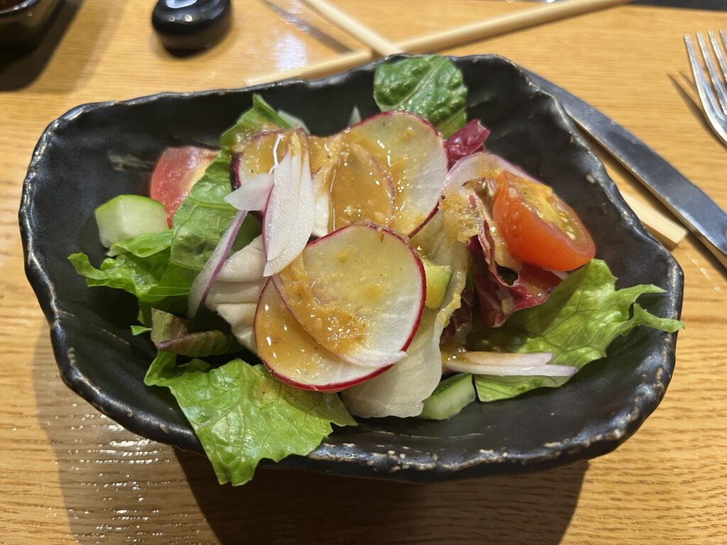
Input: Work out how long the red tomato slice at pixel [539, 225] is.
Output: 2.8 centimetres
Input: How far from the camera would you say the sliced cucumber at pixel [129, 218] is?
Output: 17.9 centimetres
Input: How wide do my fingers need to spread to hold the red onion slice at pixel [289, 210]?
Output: 1.1 centimetres
